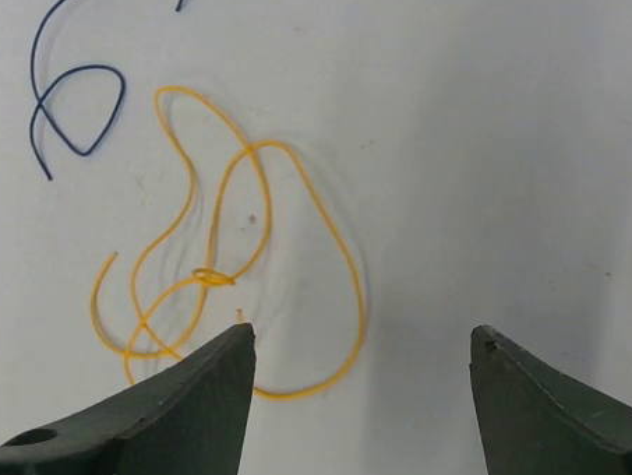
**If you measured from the camera, how much farther would pixel (317, 41) be than pixel (152, 453)? I need it in mm. No need to be exact.**
Approximately 166 mm

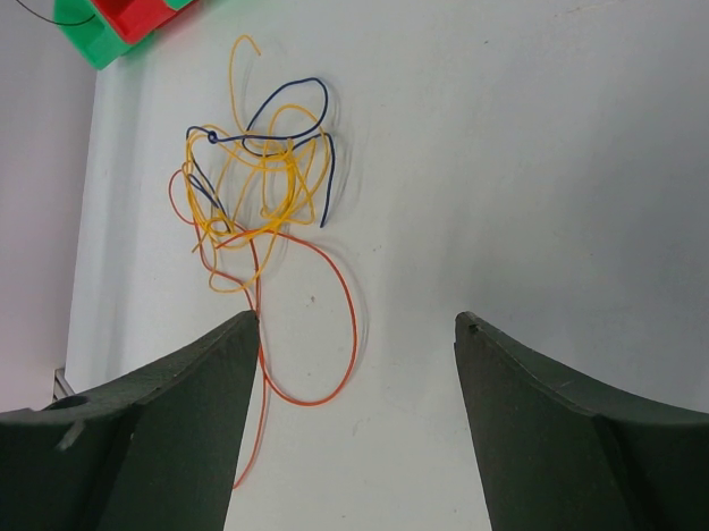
**If you measured from the camera, how much farther would pixel (249, 397) be than pixel (224, 367)? I need it in mm. No need to be exact.**
Approximately 25 mm

